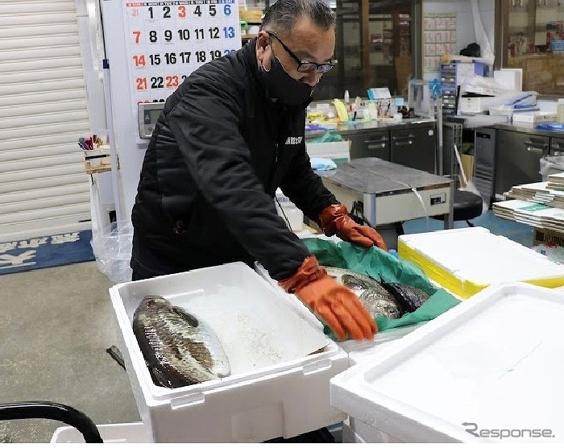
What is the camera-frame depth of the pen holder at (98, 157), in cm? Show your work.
Opposite edges: (84, 156), (110, 156)
Real size across the view: about 19.7 cm
Size in the image = 110 - 84 = 26 px
Focal length: about 560 px
Depth = focal length * real size / size in the image = 560 * 19.7 / 26 = 424.3 cm
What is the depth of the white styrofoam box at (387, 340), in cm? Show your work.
Opposite edges: (340, 346), (426, 322)
Real size across the view: about 19.2 cm
Size in the image = sqrt((426 - 340)^2 + (346 - 322)^2) = 89 px
Depth = focal length * real size / size in the image = 560 * 19.2 / 89 = 120.8 cm
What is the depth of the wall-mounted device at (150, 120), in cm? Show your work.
Opposite edges: (148, 102), (148, 138)
Real size across the view: about 16.9 cm
Size in the image = 138 - 102 = 36 px
Depth = focal length * real size / size in the image = 560 * 16.9 / 36 = 262.9 cm
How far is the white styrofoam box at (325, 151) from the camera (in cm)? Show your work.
Opposite edges: (307, 150), (349, 150)
Real size across the view: about 30.7 cm
Size in the image = 349 - 307 = 42 px
Depth = focal length * real size / size in the image = 560 * 30.7 / 42 = 409.3 cm
